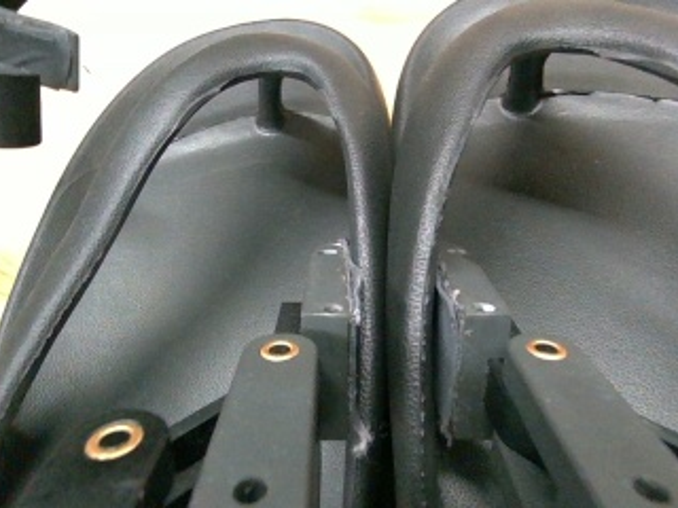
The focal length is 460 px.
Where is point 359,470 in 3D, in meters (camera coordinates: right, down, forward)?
(0.004, 0.039, 0.082)

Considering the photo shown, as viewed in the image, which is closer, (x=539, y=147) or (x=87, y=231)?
(x=87, y=231)

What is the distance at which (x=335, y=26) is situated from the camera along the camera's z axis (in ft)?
0.736

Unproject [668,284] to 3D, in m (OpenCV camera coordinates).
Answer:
(0.088, 0.008, 0.121)

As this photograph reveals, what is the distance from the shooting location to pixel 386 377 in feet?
0.287

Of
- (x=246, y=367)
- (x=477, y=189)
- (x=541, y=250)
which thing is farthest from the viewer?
(x=477, y=189)

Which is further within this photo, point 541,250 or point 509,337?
point 541,250

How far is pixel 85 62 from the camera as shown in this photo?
0.297 meters

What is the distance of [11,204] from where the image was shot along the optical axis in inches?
9.70

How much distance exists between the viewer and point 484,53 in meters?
0.094

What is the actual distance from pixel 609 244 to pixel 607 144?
0.148 ft

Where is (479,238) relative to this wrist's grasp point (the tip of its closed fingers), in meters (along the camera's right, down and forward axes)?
(0.030, -0.011, 0.023)

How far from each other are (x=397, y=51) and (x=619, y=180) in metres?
0.108

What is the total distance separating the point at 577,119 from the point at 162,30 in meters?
0.245

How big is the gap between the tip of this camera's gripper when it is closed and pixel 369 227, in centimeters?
2.1

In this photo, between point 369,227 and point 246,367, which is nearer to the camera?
point 246,367

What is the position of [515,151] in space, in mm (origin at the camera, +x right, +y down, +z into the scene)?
(62, -36, 159)

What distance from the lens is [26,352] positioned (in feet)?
0.362

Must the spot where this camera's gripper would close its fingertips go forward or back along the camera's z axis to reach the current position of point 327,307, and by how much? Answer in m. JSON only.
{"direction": "back", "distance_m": 0.033}

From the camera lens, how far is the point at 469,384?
0.078 m

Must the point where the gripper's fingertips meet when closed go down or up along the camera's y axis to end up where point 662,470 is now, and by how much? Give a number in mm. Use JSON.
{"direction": "down", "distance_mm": 17}

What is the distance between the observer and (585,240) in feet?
0.430

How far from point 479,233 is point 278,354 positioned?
85mm

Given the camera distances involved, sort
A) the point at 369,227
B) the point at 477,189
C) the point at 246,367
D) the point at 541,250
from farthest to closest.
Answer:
1. the point at 477,189
2. the point at 541,250
3. the point at 369,227
4. the point at 246,367

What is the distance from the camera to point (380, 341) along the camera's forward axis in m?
0.088

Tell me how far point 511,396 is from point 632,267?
0.082 meters

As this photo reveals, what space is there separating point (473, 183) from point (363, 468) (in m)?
0.103
